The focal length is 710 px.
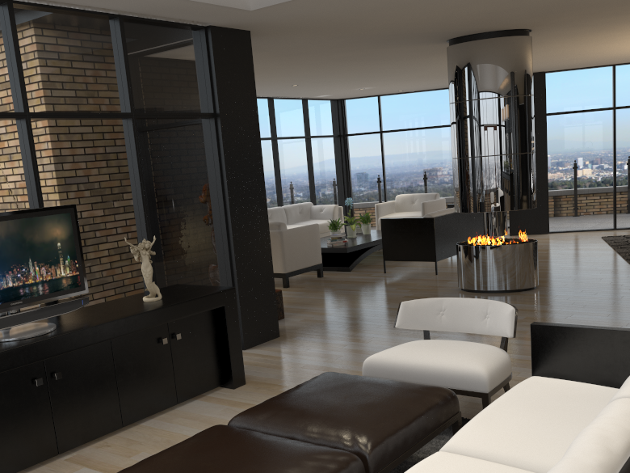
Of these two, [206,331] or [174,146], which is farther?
[174,146]

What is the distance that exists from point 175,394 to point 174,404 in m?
0.07

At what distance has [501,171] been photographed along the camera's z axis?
7597 millimetres

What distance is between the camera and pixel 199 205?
5977 mm

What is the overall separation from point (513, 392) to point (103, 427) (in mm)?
2566

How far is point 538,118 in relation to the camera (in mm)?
12249

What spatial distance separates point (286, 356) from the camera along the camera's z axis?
19.4ft

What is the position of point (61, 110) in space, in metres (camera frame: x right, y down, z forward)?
(-1.73, -0.85, 4.98)

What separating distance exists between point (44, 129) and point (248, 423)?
8.91 ft

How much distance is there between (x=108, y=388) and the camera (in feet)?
14.4

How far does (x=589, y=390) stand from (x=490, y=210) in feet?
15.6

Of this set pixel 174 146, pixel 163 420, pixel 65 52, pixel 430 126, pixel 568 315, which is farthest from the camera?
pixel 430 126

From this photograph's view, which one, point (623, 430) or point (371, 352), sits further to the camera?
point (371, 352)

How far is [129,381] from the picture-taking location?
4.51m

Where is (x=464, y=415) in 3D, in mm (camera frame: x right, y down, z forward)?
(907, 1085, 4255)

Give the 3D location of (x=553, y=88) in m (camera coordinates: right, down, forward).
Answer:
(4.04, -2.49, 12.24)

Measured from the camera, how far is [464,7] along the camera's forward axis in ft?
20.0

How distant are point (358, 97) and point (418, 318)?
10.3 meters

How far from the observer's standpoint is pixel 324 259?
34.7 feet

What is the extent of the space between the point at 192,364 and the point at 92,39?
94.3 inches

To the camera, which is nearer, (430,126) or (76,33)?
(76,33)

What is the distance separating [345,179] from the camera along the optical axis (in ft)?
47.4

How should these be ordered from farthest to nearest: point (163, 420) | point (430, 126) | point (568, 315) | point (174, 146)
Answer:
point (430, 126), point (568, 315), point (174, 146), point (163, 420)
